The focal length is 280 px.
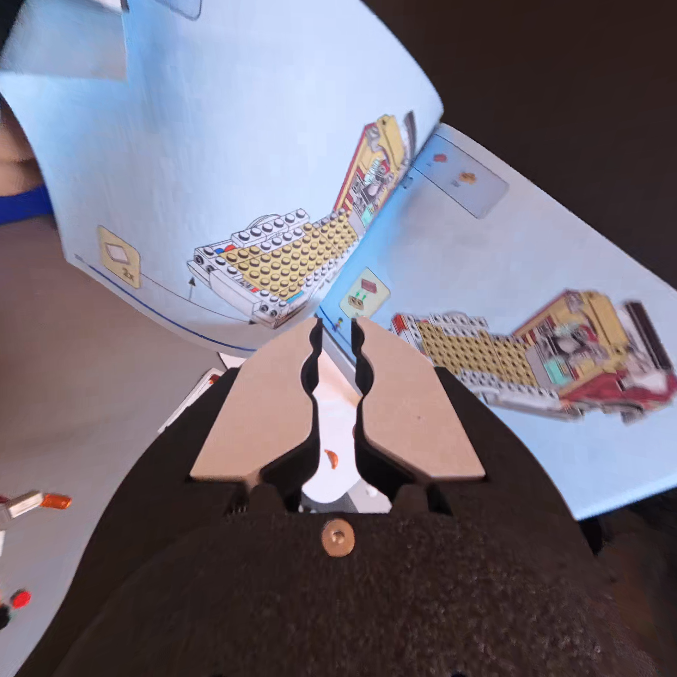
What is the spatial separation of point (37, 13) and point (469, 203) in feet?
0.499

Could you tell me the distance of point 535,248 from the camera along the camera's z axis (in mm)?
131

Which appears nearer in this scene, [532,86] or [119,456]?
[532,86]

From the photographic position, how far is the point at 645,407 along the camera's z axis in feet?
0.390

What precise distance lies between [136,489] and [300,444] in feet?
0.117

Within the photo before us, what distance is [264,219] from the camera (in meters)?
0.108

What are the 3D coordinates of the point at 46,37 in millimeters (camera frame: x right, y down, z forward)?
(-67, -69, 65)

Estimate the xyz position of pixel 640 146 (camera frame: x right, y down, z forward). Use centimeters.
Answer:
(12.3, -7.8, 11.5)

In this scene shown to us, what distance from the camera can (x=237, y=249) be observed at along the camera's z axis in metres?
0.113

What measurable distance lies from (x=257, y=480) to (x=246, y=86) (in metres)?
0.105

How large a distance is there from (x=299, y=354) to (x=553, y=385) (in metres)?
0.122

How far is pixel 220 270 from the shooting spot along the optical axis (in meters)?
0.116

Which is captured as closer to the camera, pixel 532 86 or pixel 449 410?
pixel 449 410

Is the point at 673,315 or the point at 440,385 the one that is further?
the point at 673,315

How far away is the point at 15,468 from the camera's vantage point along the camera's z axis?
0.222 meters

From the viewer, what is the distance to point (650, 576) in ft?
3.954

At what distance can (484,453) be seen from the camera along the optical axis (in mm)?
68

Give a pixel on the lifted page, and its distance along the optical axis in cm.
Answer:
(220, 164), 9.2 cm
